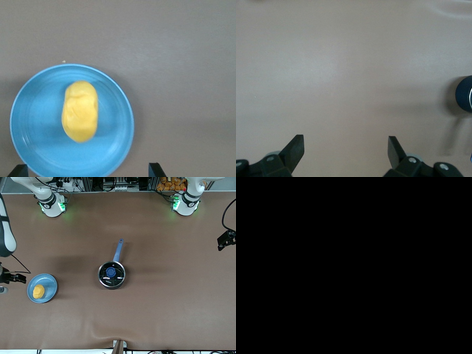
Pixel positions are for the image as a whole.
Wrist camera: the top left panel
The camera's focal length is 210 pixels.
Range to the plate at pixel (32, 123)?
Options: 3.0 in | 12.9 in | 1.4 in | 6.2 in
12.9 in
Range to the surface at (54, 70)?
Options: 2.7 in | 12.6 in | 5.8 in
12.6 in
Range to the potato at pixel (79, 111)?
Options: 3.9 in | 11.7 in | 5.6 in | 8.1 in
11.7 in
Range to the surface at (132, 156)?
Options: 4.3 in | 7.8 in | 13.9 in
13.9 in
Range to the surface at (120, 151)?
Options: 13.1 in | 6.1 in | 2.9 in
13.1 in
